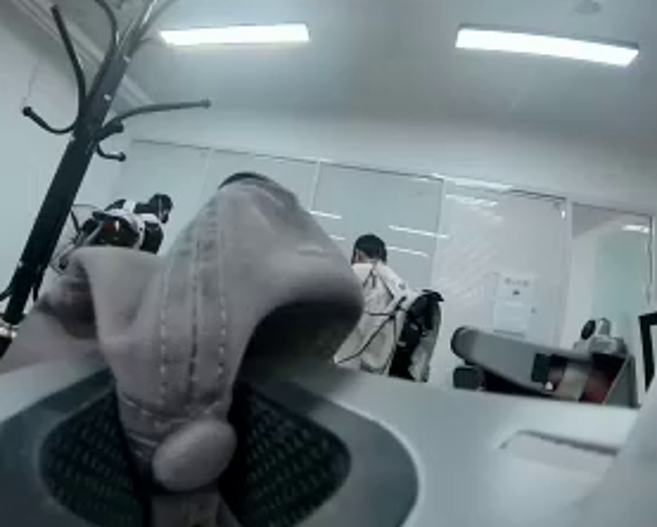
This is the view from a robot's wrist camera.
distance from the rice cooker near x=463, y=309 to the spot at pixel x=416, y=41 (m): Not in frame
pixel of the cap: x=205, y=290
the spot at pixel x=342, y=148 distance to camera (m): 3.46
